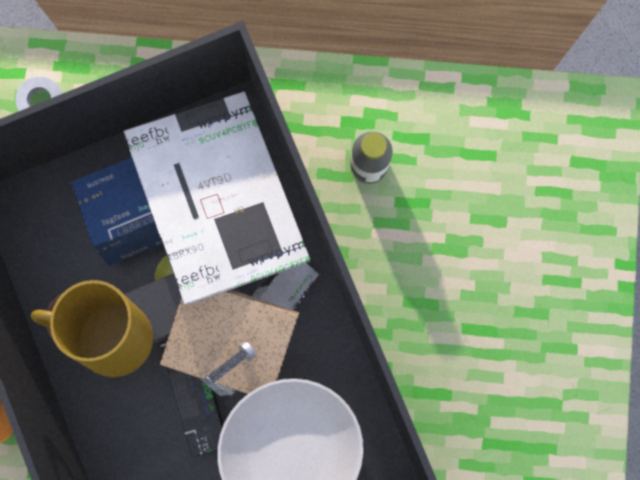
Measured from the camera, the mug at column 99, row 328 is 130cm away.
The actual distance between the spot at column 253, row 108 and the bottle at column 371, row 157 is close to 21cm.
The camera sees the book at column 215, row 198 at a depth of 131cm.
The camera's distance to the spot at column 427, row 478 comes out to 122cm.
